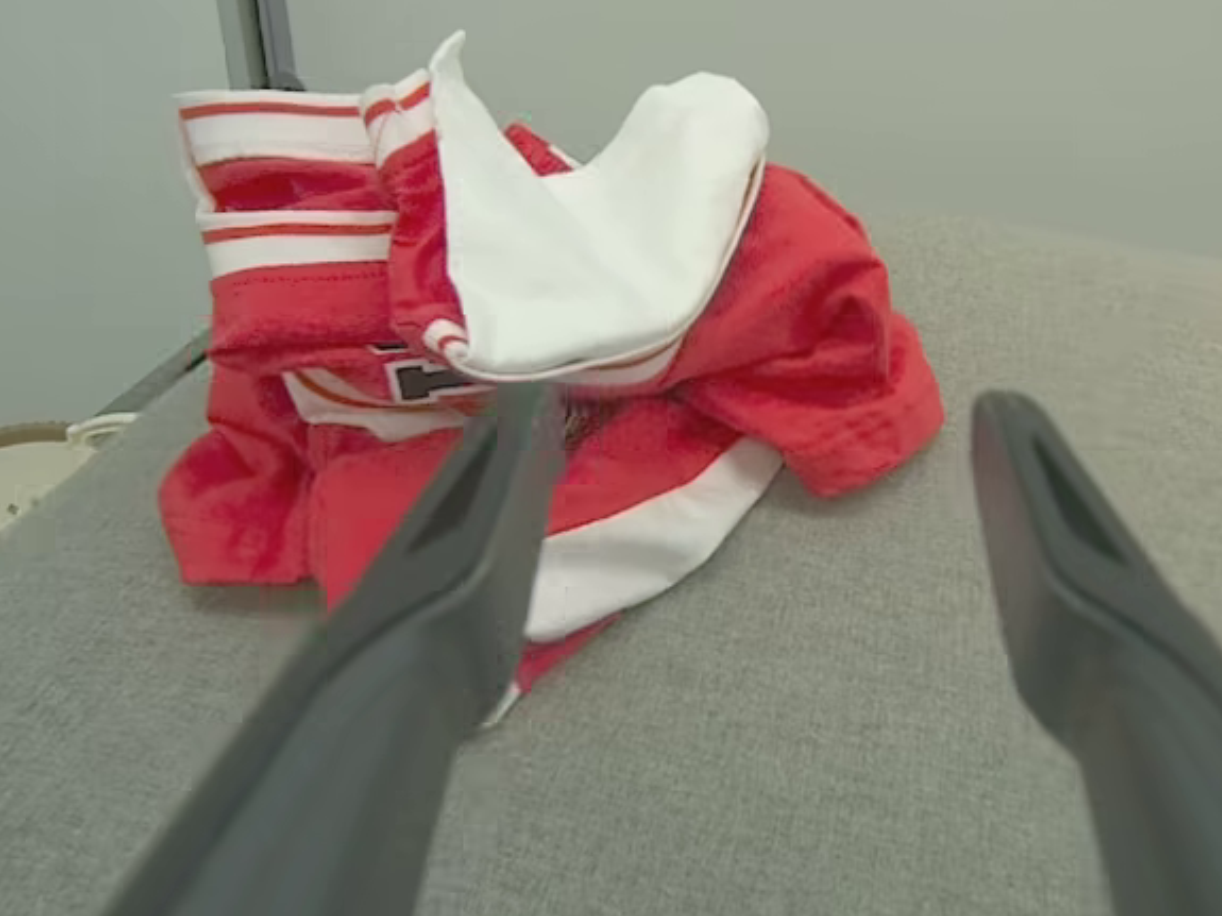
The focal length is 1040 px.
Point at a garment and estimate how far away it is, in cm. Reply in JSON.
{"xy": [447, 264], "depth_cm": 25.7}
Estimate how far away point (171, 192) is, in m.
0.786
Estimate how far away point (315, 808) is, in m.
0.064
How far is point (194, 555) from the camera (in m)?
0.273
